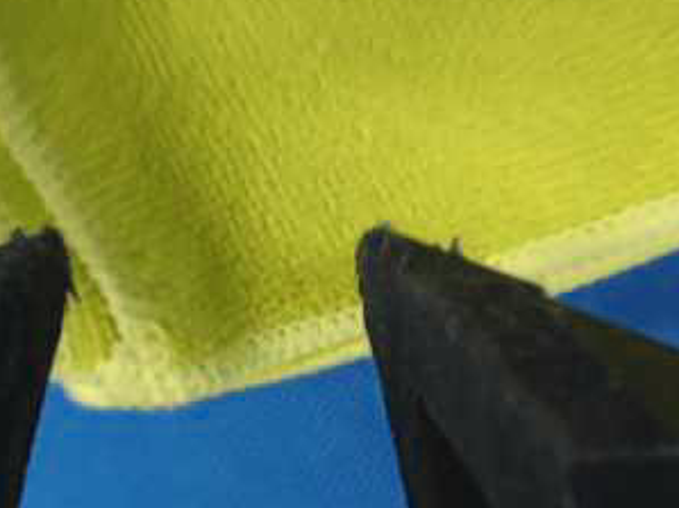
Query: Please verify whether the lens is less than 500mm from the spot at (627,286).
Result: Yes.
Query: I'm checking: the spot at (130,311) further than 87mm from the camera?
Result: Yes.
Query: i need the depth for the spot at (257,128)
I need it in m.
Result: 0.221
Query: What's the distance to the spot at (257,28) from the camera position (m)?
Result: 0.221
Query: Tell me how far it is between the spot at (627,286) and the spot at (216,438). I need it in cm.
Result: 7.1
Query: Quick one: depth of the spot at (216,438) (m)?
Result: 0.238
